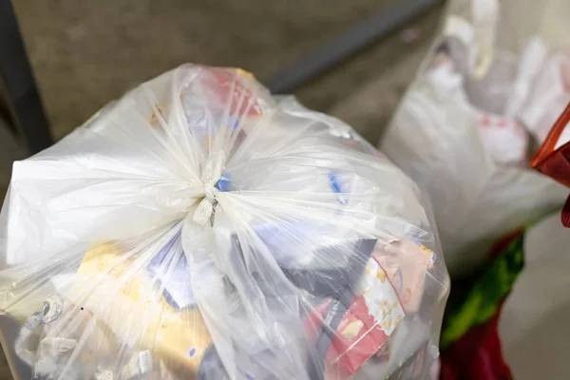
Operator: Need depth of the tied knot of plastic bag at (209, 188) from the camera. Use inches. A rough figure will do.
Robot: Estimated at 35 inches.
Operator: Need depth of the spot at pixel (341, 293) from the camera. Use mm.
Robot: Maybe 871 millimetres.
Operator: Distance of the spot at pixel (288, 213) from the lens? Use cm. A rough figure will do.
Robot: Close to 89 centimetres.
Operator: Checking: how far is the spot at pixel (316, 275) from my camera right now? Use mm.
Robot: Roughly 872 millimetres.
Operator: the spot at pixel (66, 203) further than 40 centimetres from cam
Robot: Yep
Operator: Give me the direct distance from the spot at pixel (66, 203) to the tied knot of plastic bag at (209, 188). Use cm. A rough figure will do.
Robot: Somewhere around 15 centimetres.
